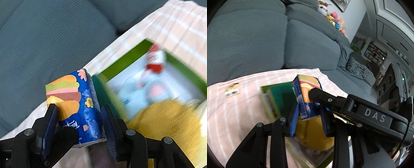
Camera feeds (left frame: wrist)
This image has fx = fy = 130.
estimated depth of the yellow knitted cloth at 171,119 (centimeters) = 13.5
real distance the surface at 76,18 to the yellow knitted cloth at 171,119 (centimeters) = 39.4
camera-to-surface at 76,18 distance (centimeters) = 38.6
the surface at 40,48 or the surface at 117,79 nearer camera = surface at 117,79
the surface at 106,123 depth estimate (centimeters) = 9.9
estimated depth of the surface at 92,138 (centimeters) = 10.1
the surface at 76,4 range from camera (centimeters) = 37.2
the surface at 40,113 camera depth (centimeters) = 45.0
